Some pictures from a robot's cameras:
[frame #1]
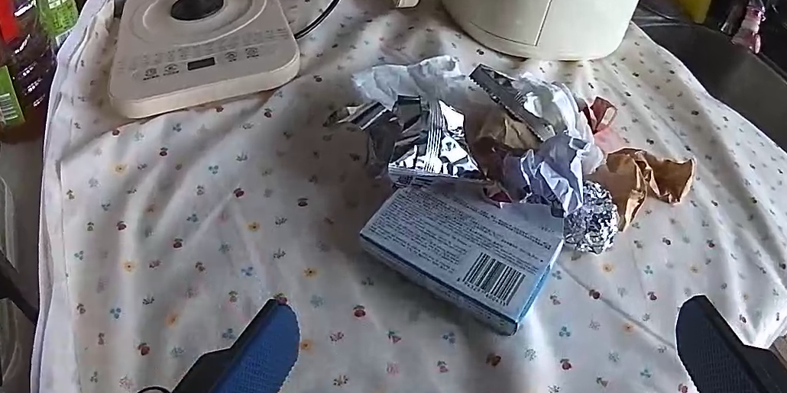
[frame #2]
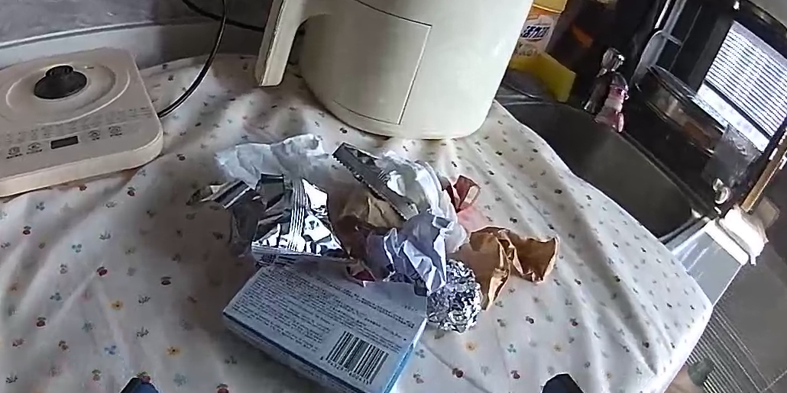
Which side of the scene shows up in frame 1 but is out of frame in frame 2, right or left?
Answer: left
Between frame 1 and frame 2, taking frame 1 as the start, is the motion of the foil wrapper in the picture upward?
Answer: no
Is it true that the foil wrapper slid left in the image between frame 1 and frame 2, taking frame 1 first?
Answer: yes
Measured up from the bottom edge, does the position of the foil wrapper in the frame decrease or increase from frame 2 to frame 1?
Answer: increase
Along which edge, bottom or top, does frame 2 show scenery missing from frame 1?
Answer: top
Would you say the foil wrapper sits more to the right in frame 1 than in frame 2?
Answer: yes
